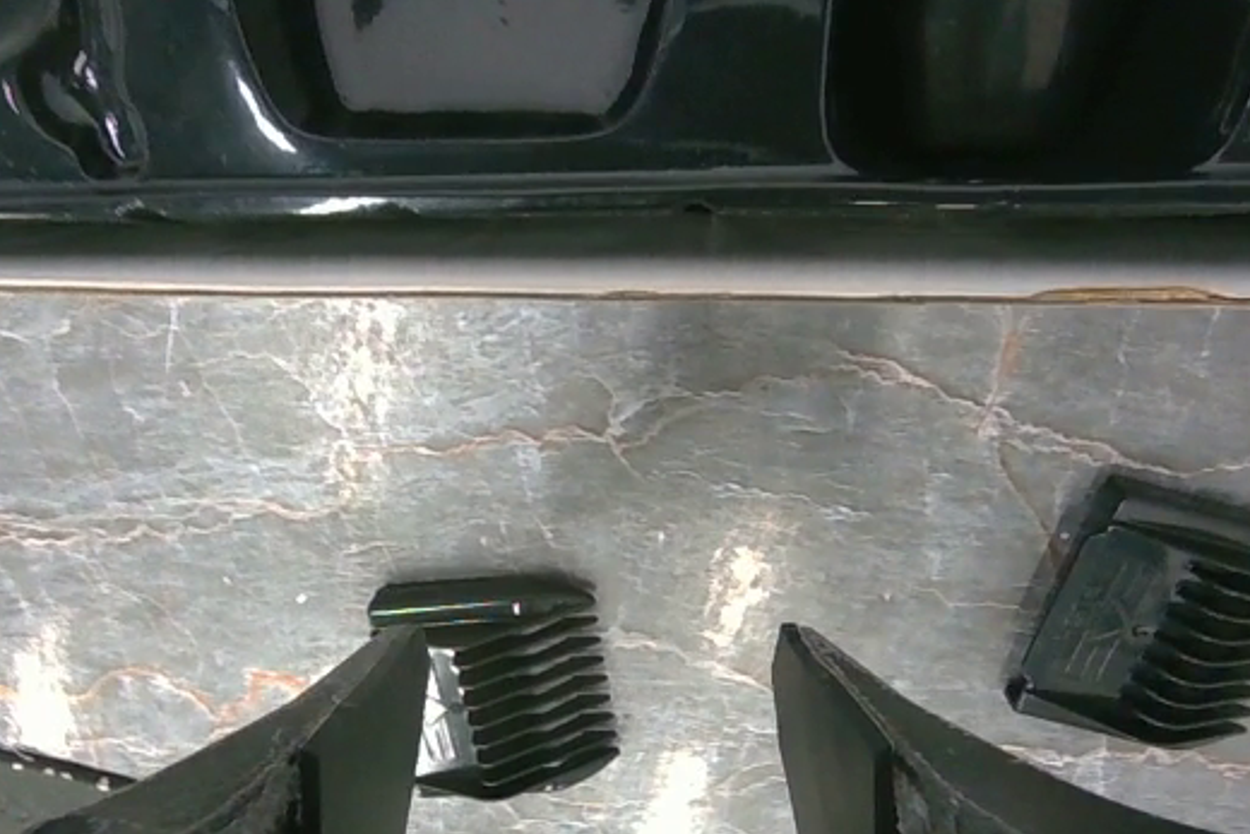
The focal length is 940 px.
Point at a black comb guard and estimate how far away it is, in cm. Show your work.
Location: (1181, 594)
Edge pixels: (1128, 735), (1230, 507)
Span in the image = √((1230 − 1128)² + (735 − 507)²) = 250 px
Physical span ≈ 4.8 cm
Depth = focal length × physical span ÷ span in the image = 940 × 4.8 ÷ 250 = 18.0 cm
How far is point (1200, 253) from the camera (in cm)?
10.5
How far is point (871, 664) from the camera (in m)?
0.194
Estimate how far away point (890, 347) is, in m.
0.168
